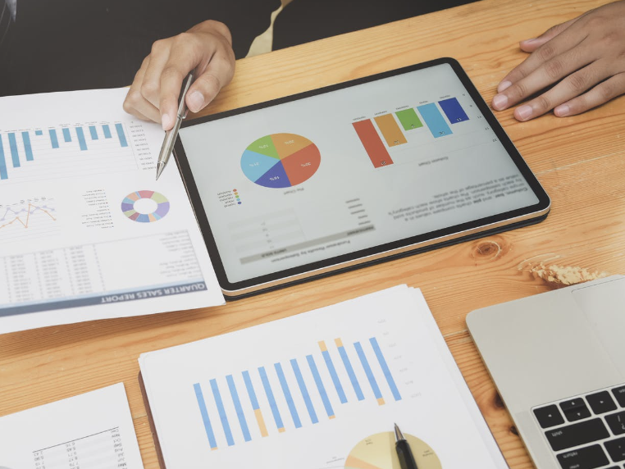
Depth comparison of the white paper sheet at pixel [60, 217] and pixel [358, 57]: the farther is pixel [358, 57].
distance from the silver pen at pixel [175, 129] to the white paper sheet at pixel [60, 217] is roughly 11.7 centimeters
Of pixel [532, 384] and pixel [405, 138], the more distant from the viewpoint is pixel [405, 138].
